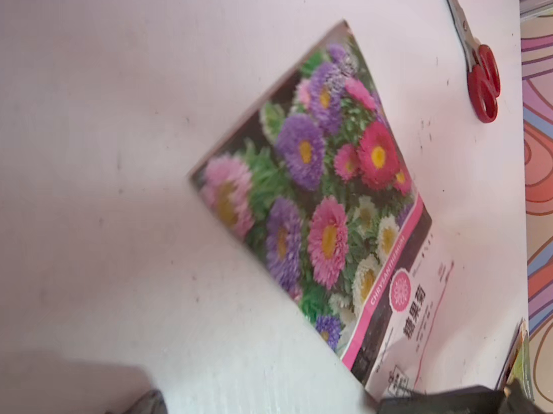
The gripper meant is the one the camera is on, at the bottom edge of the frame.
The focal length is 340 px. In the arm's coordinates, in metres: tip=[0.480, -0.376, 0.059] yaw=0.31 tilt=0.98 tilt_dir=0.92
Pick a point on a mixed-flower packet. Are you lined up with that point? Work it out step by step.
Mixed-flower packet: pixel (304, 183)
Going straight down, the gripper lands at: (245, 374)
Gap right in the picture ≈ 0.027 m
Gap up in the picture ≈ 0.066 m
Picture right, in the arm's axes = (cos(yaw), sin(yaw)) = (cos(0.31), sin(0.31)) = (0.952, 0.305)
Picture up, in the arm's axes = (-sin(yaw), cos(yaw)) = (-0.305, 0.952)
Move = gap right × picture right + gap up × picture up = 0.027 × (0.952, 0.305) + 0.066 × (-0.305, 0.952) = (0.006, 0.071) m
Target = tip + move = (0.480, -0.376) + (0.006, 0.071) = (0.486, -0.305) m
Distance to move = √(0.006² + 0.071²) = 0.071 m
Lined up (within 0.02 m)? 0.071 ≥ 0.02, so no
